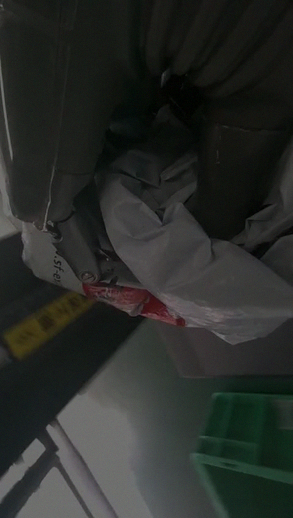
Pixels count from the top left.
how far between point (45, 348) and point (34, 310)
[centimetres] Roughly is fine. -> The straight-line distance between point (45, 348) and point (34, 310) is 3 centimetres.
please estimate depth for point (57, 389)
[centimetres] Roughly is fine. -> From the viewpoint of this photo, point (57, 389) is 23 centimetres away.
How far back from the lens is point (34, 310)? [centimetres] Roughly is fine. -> The distance from the camera to point (34, 310) is 23 centimetres.
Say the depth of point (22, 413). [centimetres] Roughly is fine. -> From the look of it, point (22, 413) is 21 centimetres from the camera.
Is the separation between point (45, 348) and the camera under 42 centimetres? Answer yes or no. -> yes
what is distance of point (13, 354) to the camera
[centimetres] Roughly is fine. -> Point (13, 354) is at a depth of 21 centimetres.
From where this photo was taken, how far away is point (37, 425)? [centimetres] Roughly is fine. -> The image puts point (37, 425) at a depth of 21 centimetres.
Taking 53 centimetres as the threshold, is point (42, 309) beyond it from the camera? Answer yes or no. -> no
